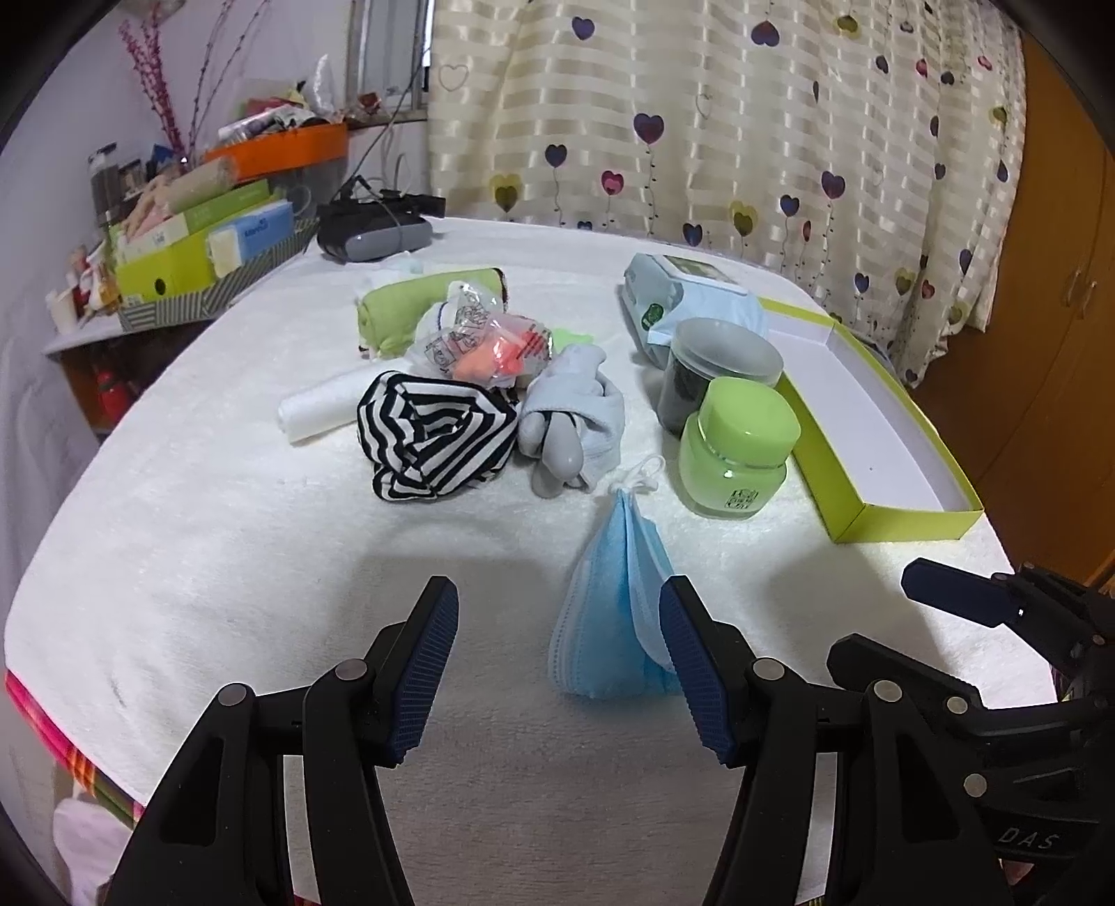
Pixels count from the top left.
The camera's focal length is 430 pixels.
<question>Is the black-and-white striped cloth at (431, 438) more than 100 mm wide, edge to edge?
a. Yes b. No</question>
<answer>b. No</answer>
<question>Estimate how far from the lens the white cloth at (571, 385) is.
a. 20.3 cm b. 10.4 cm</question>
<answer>a. 20.3 cm</answer>
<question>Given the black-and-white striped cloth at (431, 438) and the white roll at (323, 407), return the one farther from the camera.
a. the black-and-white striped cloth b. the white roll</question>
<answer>b. the white roll</answer>
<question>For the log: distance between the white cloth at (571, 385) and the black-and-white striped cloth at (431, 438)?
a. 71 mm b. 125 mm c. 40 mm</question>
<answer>a. 71 mm</answer>
